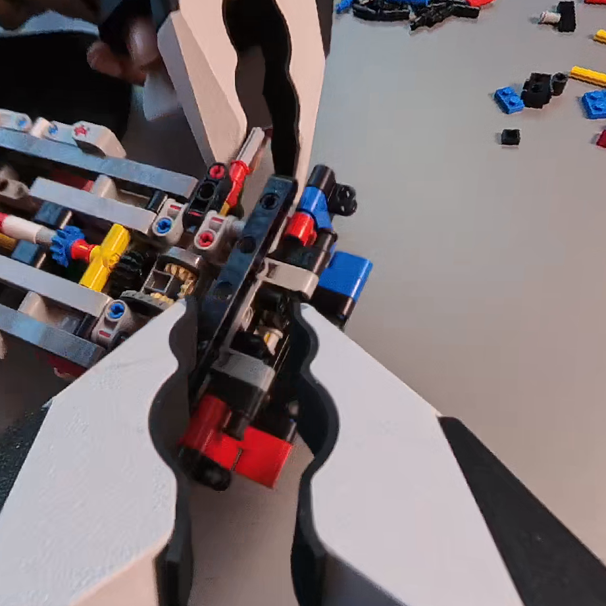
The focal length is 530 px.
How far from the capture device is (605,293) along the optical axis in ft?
0.761

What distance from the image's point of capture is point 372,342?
0.224 m

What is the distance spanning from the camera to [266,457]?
0.483ft

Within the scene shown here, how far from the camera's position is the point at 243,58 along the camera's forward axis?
24.1cm

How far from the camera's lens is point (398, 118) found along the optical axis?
11.76 inches
